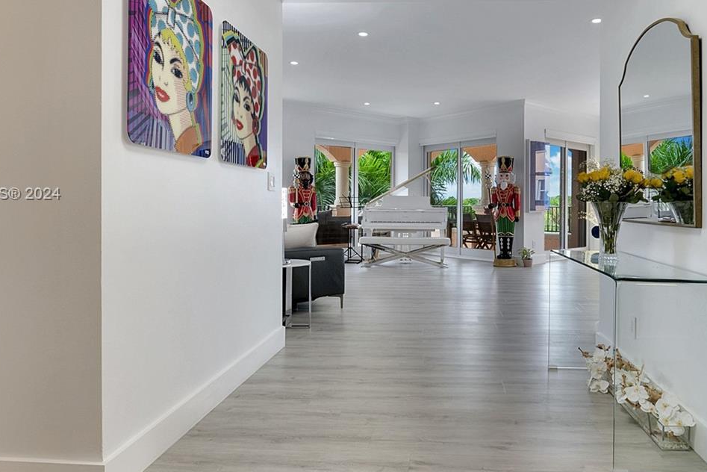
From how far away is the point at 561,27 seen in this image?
530cm

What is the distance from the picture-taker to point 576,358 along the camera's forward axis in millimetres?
3681

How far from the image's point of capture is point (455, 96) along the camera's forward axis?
906 cm

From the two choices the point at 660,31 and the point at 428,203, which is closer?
the point at 660,31

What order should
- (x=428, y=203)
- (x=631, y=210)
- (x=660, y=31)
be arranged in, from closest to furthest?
(x=660, y=31), (x=631, y=210), (x=428, y=203)

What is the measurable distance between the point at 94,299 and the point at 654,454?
87.3 inches

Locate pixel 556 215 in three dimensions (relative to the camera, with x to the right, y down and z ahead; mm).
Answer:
(3590, -367, 9756)

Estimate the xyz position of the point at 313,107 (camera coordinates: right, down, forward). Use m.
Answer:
(-0.68, -2.29, 10.19)

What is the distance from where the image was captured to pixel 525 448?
2.41 m

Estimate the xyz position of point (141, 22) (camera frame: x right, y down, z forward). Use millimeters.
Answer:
(-781, -802, 2199)

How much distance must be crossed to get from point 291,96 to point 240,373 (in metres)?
6.84

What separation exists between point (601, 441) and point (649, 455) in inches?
8.4

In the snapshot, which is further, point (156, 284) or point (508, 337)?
point (508, 337)

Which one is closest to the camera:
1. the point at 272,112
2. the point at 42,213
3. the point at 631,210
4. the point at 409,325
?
the point at 42,213

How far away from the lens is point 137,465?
7.64 ft

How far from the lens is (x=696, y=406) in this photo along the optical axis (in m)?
2.33

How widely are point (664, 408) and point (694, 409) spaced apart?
0.14 meters

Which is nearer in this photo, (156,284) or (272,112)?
(156,284)

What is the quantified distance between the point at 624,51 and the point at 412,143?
26.5 feet

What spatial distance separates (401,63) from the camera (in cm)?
701

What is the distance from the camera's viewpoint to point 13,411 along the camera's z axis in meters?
2.18

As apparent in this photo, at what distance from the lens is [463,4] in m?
4.81

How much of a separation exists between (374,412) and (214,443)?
741 mm
